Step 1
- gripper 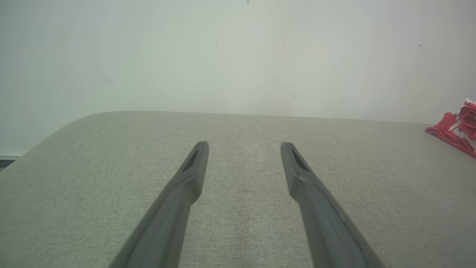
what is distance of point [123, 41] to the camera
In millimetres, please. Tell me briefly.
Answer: 497 millimeters, roughly.
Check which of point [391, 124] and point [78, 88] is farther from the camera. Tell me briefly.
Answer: point [78, 88]
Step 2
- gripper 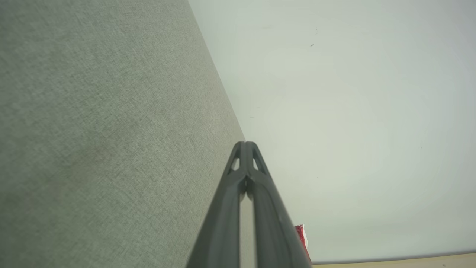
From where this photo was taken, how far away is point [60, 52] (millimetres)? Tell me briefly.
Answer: Maybe 121 millimeters.
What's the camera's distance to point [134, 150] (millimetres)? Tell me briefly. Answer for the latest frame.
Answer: Around 163 millimeters.
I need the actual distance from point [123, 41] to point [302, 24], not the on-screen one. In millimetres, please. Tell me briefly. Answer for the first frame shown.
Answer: approx 510 millimeters
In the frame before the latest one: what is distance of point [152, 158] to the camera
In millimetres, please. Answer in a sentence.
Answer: It's roughly 268 millimeters from the lens.
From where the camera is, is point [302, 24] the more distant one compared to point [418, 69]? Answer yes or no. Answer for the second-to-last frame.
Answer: No
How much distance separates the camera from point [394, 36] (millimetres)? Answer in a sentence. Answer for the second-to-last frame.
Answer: The depth is 538 millimeters.
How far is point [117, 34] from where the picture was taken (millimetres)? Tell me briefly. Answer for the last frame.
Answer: Maybe 169 millimeters.
